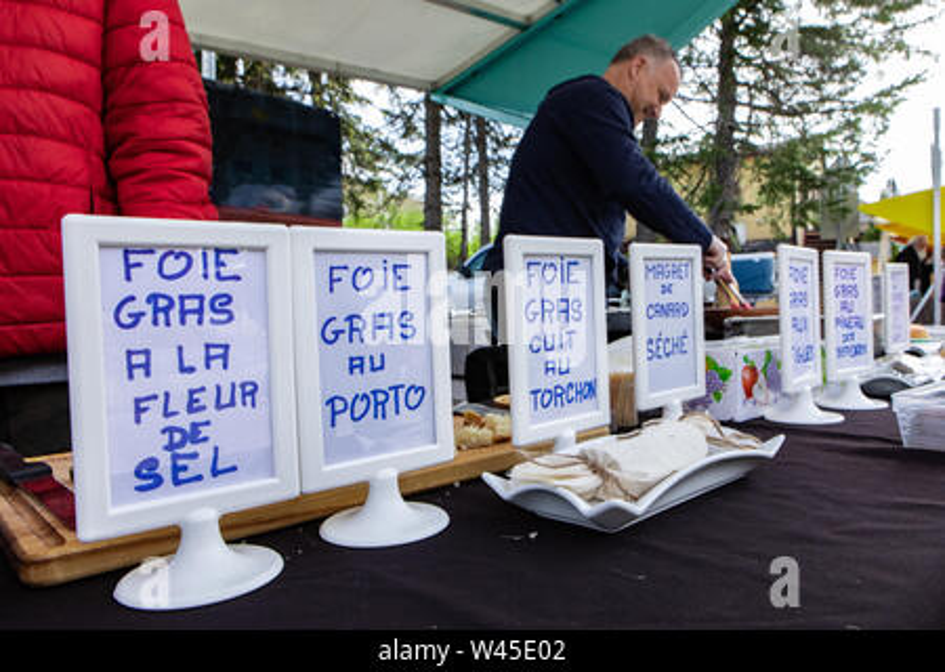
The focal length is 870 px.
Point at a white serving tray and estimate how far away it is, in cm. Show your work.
Pixel: (643, 505)
Edges: (502, 498), (775, 454)
Apparent size = √((775 − 502)² + (498 − 454)²) = 277 px
True size ≈ 28.5 cm
Depth = focal length × true size / apparent size = 870 × 28.5 / 277 = 89.5 cm
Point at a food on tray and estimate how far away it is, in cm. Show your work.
Pixel: (633, 458)
Edges: (513, 481), (754, 437)
Apparent size = √((754 − 513)² + (481 − 437)²) = 245 px
True size ≈ 25.7 cm
Depth = focal length × true size / apparent size = 870 × 25.7 / 245 = 91.3 cm
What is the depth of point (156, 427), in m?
0.768
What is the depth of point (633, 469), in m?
0.899
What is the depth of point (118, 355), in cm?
74.7
